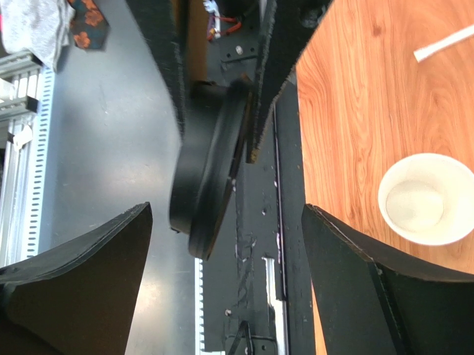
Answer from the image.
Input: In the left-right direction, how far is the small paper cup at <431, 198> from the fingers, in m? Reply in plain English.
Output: Looks like 0.245 meters to the right.
